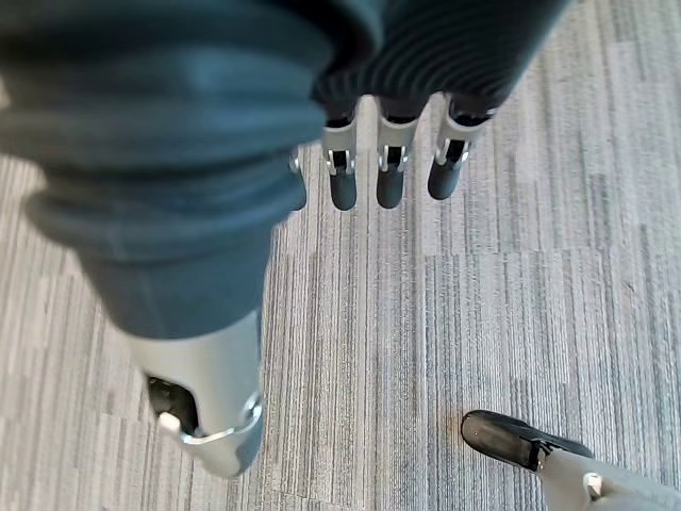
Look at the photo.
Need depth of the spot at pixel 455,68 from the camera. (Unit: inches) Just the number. 2.6
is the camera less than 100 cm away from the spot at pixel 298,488 Yep
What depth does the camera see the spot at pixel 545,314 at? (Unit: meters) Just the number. 0.539
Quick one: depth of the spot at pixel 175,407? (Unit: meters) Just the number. 0.067
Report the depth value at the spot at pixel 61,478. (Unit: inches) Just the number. 38.0
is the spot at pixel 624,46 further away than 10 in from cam Yep
